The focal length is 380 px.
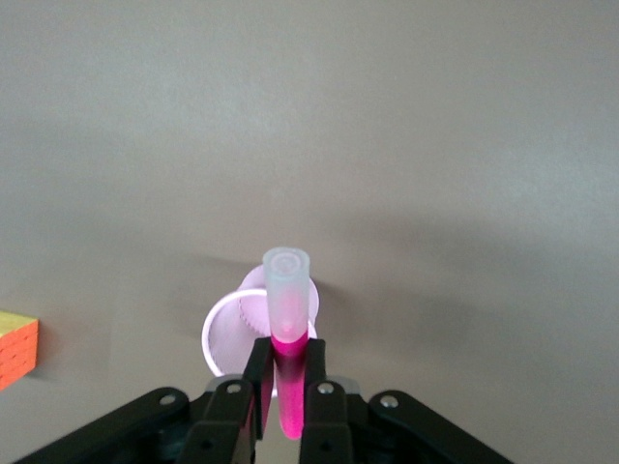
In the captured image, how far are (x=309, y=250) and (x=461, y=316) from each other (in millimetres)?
162

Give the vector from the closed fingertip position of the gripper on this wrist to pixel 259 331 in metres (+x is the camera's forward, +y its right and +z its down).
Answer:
(0.207, -0.042, 0.032)

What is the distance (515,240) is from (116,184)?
0.39m

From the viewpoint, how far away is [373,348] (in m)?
0.38

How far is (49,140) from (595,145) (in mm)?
509

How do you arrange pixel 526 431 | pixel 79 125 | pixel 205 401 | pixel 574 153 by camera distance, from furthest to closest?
1. pixel 526 431
2. pixel 79 125
3. pixel 574 153
4. pixel 205 401

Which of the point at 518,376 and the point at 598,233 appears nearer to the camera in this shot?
the point at 598,233

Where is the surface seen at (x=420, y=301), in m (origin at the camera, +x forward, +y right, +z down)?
(0.365, 0.105, 0.063)

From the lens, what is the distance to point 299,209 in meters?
0.36

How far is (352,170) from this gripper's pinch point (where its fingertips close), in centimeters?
22.7

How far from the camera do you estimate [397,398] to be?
0.11 m

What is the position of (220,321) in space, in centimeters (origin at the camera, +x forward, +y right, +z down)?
(30.3, -7.5, 6.9)

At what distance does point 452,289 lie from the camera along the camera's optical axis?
36.1cm

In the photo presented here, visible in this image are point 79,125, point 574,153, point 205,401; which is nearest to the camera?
point 205,401

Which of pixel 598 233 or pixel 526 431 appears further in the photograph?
pixel 526 431

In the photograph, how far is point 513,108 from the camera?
12.99 inches

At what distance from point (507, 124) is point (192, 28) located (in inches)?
11.64

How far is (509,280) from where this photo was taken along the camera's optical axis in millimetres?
357

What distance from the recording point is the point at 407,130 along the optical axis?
13.36 inches

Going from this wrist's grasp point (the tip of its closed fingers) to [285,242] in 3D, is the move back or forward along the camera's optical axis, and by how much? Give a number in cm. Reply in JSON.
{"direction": "forward", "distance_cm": 20.0}

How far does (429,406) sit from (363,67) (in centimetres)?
33.9

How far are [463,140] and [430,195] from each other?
57 mm

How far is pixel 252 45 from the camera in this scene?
33.6 centimetres

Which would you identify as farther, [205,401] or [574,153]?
[574,153]

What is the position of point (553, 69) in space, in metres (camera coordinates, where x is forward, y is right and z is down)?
(0.322, 0.209, -0.145)

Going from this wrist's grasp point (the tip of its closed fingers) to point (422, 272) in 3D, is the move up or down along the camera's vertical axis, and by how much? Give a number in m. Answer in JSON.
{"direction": "up", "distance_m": 0.028}

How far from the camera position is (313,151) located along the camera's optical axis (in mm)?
348
